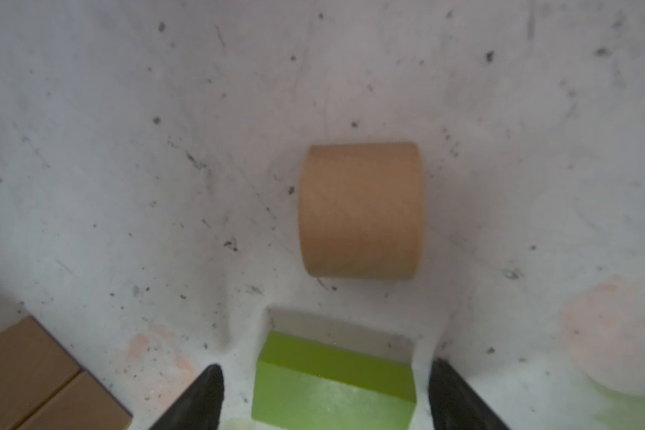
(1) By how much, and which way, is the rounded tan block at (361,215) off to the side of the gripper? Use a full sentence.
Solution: The off-center distance of the rounded tan block at (361,215) from the gripper centerline is 0.9cm to the right.
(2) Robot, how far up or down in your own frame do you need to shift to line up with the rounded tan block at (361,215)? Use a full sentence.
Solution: Measured in the wrist cam image, the rounded tan block at (361,215)'s vertical distance from the end effector's aim line is 5.8cm up.
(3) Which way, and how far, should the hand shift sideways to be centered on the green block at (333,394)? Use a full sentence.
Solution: The lateral offset of the green block at (333,394) from the gripper fingertips is 0.3cm to the right.
